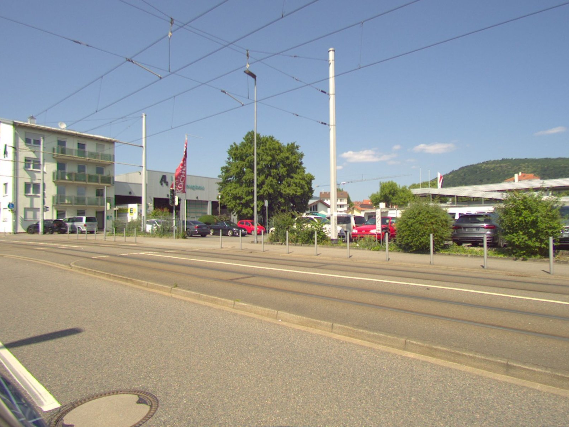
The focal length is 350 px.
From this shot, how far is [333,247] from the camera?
1633cm

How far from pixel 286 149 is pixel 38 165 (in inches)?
1032

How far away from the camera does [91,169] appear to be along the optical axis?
45316 millimetres

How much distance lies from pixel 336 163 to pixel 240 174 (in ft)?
85.3

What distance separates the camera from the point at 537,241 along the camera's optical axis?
1119cm

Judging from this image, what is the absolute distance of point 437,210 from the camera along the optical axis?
1333 centimetres

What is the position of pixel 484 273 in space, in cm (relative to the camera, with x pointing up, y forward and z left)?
(-151, 908, -516)

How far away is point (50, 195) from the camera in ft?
137

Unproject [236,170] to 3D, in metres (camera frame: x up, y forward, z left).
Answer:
(4.87, 41.62, 5.59)

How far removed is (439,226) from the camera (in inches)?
514

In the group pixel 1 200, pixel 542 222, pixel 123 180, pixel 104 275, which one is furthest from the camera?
pixel 123 180

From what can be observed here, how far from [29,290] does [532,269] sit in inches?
482

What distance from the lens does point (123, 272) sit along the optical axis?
963cm

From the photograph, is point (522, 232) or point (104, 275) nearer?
point (104, 275)

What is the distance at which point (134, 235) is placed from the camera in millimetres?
28826

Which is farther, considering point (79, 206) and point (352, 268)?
point (79, 206)

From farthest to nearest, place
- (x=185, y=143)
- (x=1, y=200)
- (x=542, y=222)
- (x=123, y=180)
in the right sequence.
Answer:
(x=123, y=180) > (x=1, y=200) > (x=185, y=143) > (x=542, y=222)

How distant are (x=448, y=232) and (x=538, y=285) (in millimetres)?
6120

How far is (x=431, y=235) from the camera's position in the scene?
13.1m

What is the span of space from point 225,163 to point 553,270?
1648 inches

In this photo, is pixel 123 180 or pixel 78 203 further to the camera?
pixel 123 180

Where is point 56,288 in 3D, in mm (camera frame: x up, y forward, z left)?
(-1624, 8028, 5129)

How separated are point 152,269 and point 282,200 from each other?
31.6m
